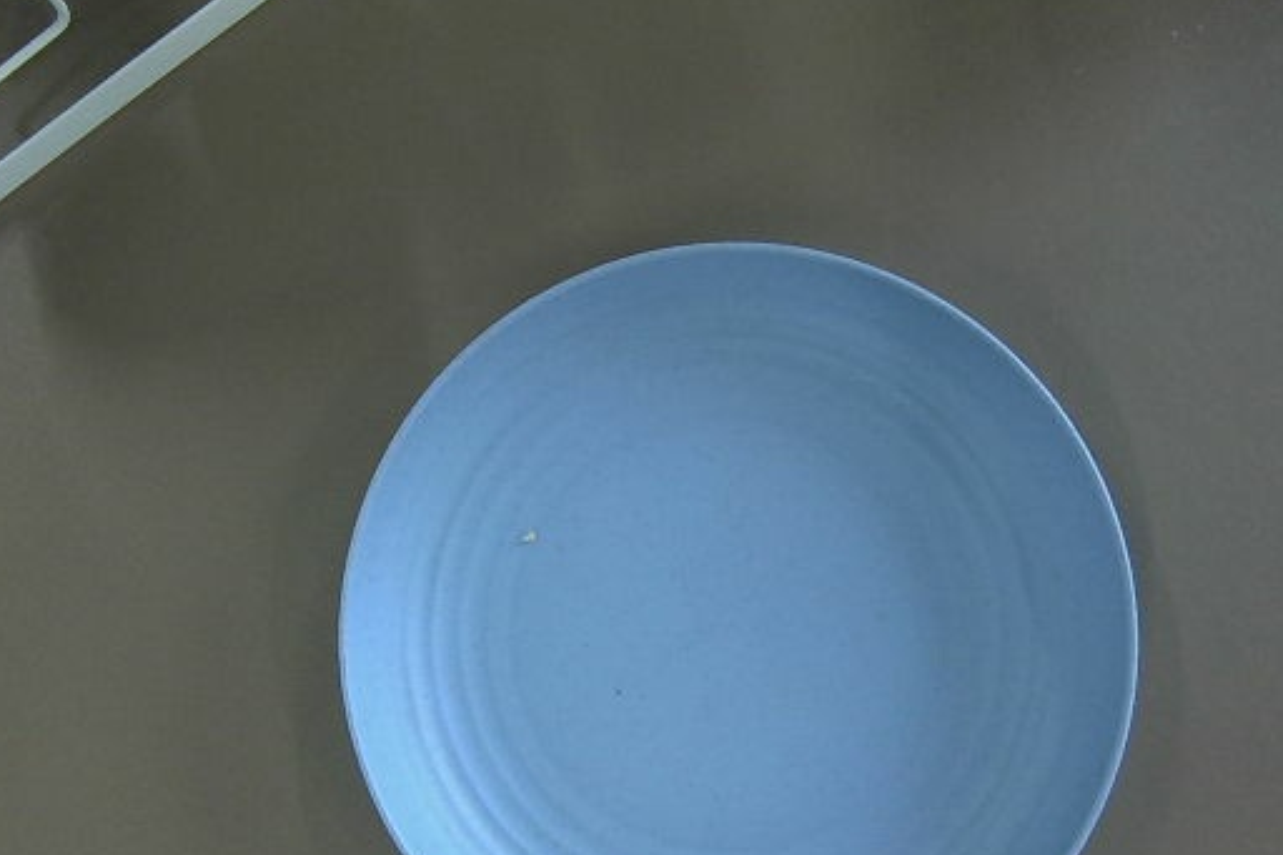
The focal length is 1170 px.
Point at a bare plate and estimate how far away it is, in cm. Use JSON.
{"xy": [737, 640], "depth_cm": 35.5}
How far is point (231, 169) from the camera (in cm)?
37.8
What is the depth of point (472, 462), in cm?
35.9
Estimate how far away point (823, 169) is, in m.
0.367
